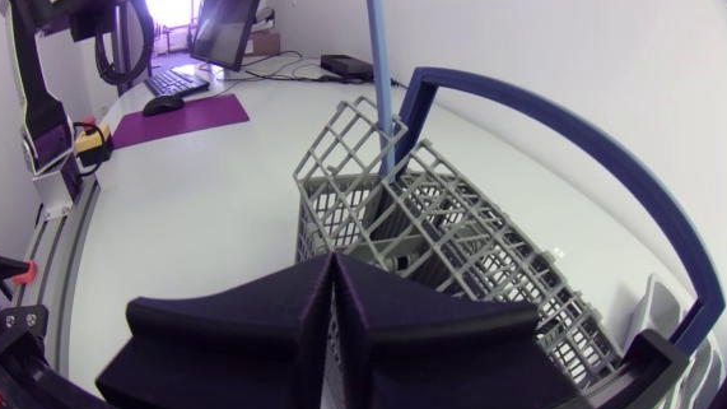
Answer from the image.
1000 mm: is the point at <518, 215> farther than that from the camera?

Nope.

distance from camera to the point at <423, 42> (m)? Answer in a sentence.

The range from the camera to the point at <423, 42> is 0.813 m.

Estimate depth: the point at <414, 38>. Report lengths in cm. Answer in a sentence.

Relative to the camera, the point at <414, 38> sits at a depth of 83.8 cm.

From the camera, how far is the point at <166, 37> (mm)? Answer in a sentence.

The depth of the point at <166, 37> is 3744 mm.

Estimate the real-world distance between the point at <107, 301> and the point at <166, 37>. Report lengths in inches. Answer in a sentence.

Going straight from the point at <107, 301> to the point at <166, 37> covers 227.9 in.

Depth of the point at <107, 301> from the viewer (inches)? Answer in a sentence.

Seen from the camera, the point at <107, 301> lies at a depth of 8.1 in.

